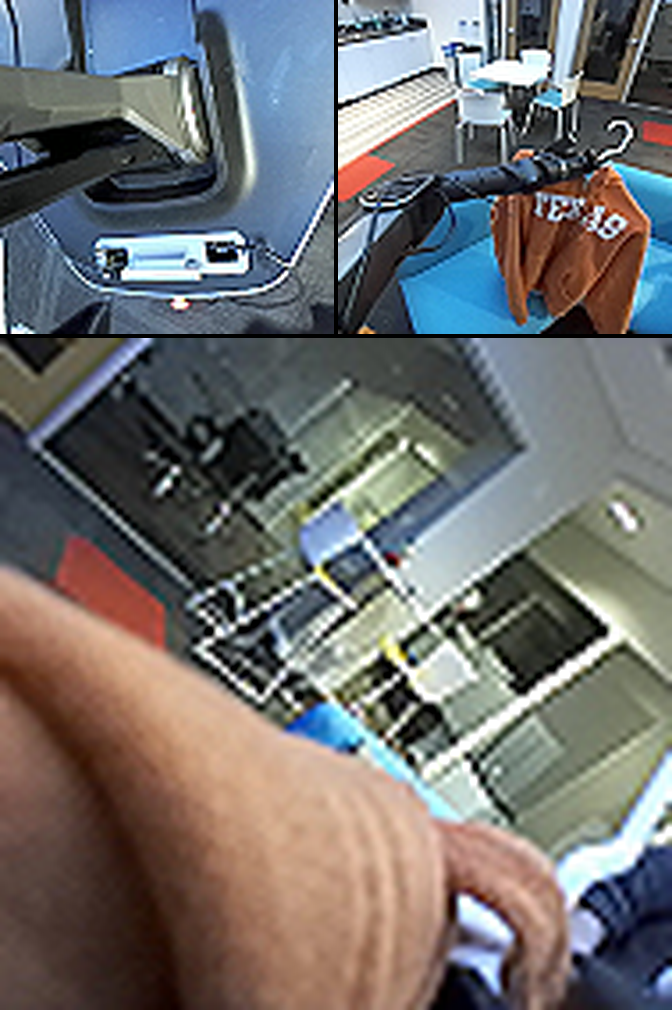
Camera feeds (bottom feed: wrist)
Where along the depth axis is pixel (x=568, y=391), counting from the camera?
339.2 cm.

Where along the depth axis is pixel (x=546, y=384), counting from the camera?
334.5 cm.

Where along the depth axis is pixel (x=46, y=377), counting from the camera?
309.3 cm.

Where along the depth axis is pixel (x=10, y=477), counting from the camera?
285.7 cm.

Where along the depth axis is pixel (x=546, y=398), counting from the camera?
339.5 cm.

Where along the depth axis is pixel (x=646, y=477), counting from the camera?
344.6 cm.

